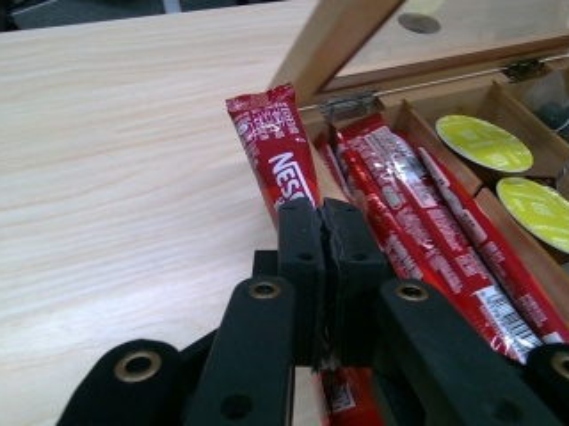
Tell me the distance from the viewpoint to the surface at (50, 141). 0.288 meters
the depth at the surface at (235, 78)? 0.352 meters
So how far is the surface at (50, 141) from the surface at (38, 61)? 0.114 meters
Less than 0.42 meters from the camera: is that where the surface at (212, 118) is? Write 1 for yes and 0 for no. 1
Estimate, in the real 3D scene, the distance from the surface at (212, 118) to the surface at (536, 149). 0.230 meters
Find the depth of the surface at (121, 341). 0.204 meters
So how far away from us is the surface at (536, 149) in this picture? 0.227 meters
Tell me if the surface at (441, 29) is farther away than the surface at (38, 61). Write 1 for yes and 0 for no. 0
